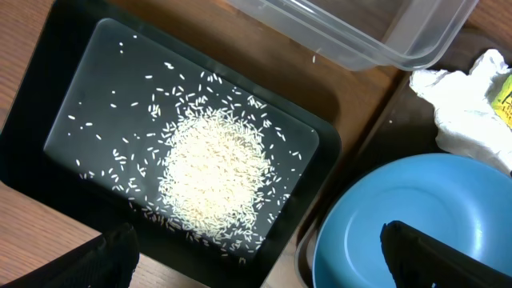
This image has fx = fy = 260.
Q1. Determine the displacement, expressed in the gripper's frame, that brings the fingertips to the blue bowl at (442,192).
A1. Right 18.5 cm, then down 8.4 cm, then forward 14.0 cm

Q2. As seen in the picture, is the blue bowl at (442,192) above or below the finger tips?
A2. Above

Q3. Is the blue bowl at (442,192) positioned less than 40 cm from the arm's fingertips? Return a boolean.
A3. True

